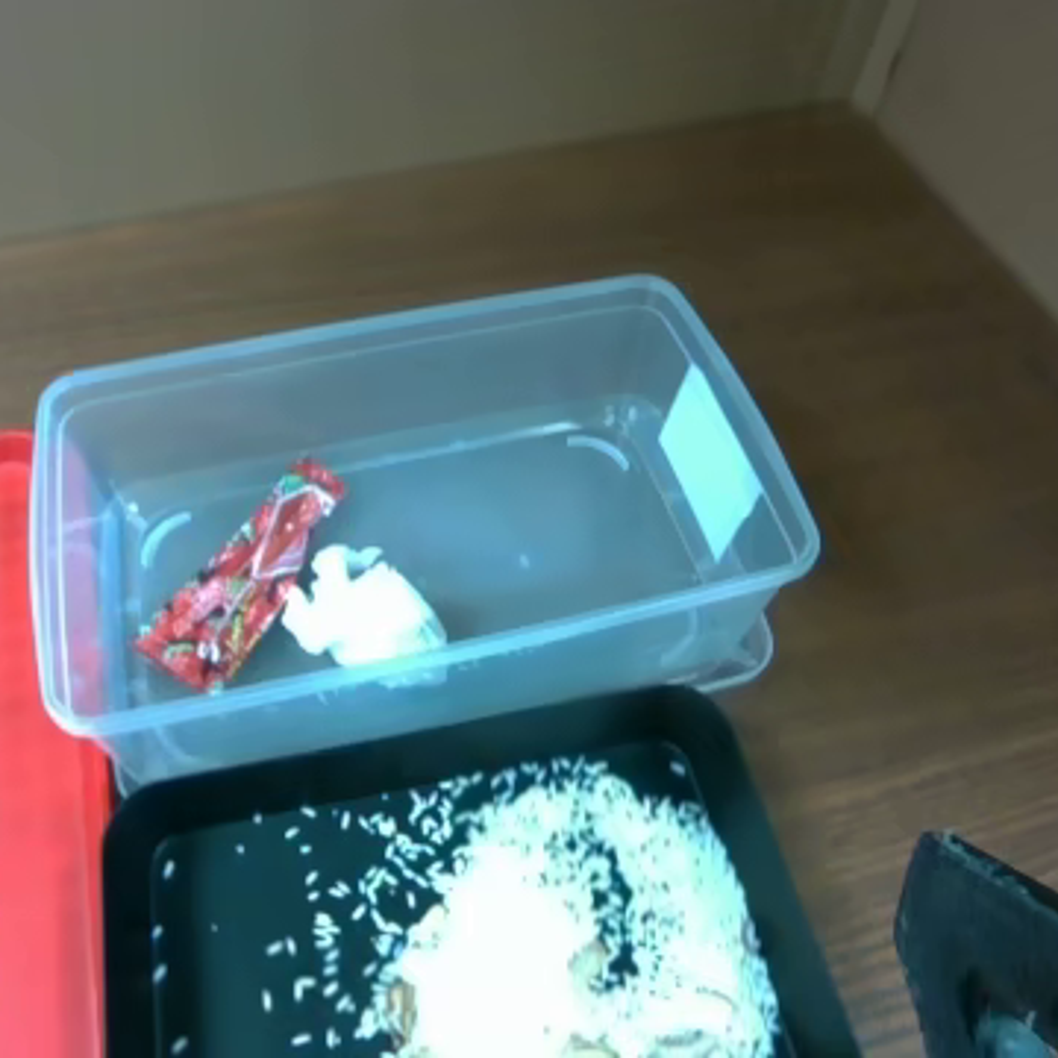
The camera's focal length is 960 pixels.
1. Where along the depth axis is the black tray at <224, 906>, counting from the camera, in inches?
15.9 in.
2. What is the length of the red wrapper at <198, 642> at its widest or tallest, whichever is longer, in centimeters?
12.7 cm.
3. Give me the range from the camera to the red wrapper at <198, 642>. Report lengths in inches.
17.9 in.
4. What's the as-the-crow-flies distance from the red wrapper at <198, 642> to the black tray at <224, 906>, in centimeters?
12.0 cm.
